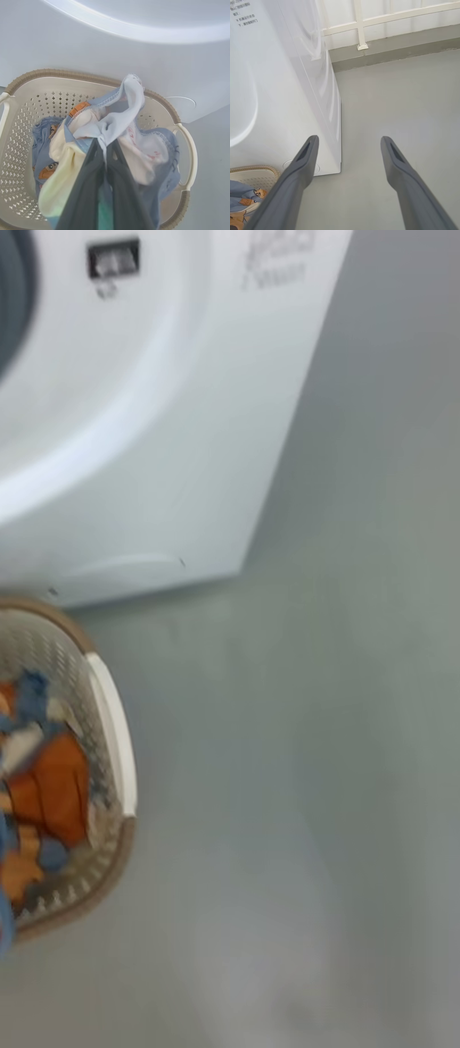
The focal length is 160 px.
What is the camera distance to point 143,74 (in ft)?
0.876

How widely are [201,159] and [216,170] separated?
5.0cm

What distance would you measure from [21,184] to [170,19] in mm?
326

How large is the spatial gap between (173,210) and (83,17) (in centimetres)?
27.7

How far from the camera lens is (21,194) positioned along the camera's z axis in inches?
9.51

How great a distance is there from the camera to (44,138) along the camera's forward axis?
11.34 inches

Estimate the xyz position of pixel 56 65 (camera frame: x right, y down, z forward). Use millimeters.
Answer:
(-92, -78, 244)

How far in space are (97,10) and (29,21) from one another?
3.18 inches

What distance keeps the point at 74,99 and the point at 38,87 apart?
7.0cm

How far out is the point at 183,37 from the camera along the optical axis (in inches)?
8.01

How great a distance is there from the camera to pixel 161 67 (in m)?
0.248

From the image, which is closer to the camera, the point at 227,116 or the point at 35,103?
the point at 35,103

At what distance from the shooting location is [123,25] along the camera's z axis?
7.69 inches

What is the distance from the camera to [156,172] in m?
0.101

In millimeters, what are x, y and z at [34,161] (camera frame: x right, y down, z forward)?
(-145, 85, 281)

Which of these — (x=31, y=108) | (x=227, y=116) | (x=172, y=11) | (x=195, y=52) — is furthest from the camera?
(x=227, y=116)

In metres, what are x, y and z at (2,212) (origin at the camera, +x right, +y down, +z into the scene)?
(-0.130, 0.113, 0.175)

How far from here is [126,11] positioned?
183 mm

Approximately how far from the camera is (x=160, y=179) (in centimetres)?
9.9

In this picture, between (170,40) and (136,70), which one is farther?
(136,70)

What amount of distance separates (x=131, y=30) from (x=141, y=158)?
167 millimetres

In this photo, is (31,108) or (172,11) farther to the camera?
(31,108)

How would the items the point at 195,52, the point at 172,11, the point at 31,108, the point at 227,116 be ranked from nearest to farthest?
the point at 172,11
the point at 195,52
the point at 31,108
the point at 227,116
